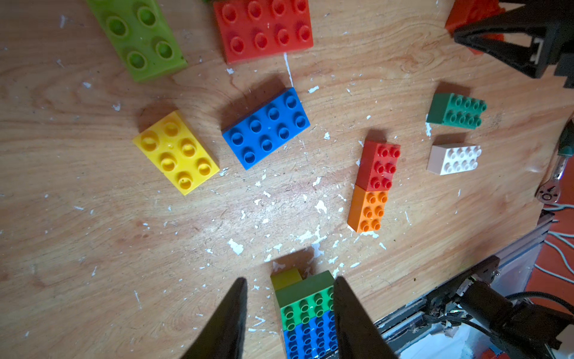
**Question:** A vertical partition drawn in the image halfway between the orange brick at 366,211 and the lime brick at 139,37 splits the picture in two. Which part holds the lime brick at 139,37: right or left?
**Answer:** left

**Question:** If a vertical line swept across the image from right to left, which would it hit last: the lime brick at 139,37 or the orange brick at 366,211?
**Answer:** the lime brick

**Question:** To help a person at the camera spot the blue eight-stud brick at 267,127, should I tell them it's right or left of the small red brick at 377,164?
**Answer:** left

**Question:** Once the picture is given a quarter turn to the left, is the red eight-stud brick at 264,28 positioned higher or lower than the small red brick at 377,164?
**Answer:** lower

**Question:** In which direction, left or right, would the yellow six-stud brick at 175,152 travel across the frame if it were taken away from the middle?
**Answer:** left

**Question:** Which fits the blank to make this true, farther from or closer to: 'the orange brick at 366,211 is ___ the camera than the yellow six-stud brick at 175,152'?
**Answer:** farther from

